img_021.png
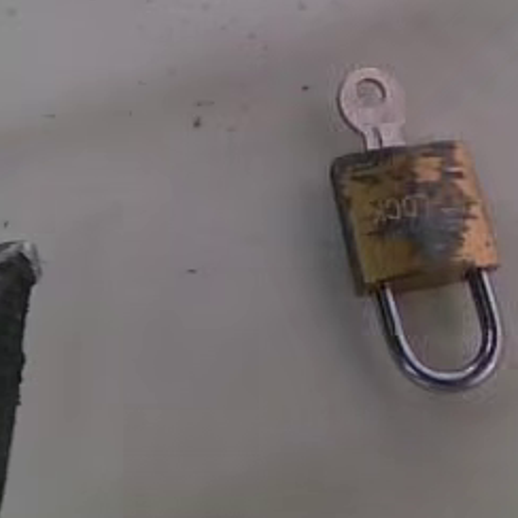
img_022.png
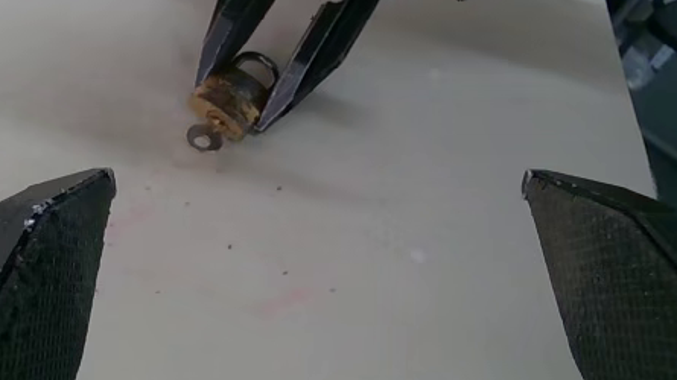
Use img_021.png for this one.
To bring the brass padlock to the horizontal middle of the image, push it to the left.
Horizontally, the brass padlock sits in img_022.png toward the left.
